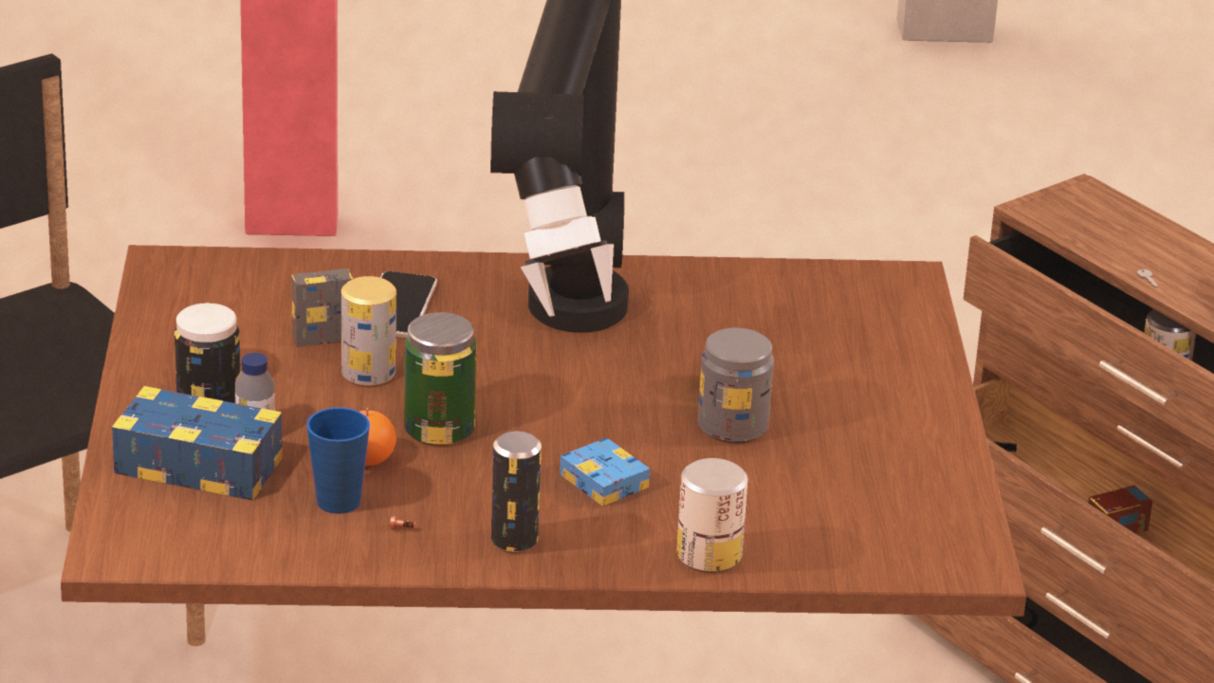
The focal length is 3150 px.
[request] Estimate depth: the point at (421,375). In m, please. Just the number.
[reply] 3.68
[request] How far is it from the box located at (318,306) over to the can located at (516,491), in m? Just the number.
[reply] 0.51
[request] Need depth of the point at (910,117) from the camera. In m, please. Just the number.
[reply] 6.58
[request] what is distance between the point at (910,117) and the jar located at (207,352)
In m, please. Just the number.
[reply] 3.10
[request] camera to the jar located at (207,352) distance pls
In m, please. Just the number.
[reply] 3.73
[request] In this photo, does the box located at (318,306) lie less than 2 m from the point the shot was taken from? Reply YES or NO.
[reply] NO
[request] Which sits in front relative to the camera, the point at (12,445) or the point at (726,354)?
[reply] point at (726,354)
